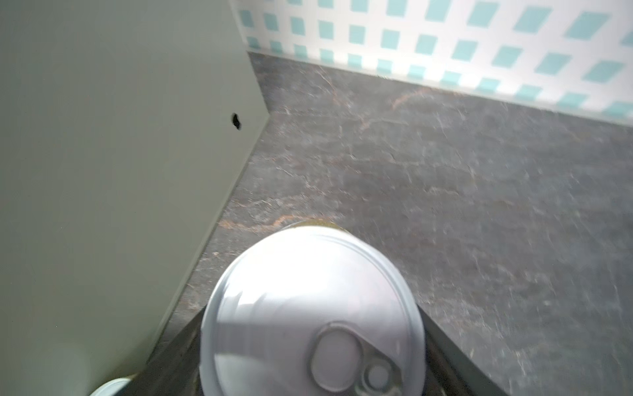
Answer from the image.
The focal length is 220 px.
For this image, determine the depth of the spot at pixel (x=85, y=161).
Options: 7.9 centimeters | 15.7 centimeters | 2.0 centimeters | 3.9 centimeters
15.7 centimeters
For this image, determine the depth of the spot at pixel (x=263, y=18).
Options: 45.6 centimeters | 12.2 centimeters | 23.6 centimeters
45.6 centimeters
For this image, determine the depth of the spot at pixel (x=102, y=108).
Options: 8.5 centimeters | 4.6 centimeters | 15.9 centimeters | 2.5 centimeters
15.9 centimeters
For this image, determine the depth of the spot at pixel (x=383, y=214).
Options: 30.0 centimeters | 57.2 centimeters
30.0 centimeters
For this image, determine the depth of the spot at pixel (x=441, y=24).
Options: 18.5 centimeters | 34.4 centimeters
34.4 centimeters
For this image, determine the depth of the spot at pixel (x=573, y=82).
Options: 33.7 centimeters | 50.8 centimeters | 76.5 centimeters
33.7 centimeters
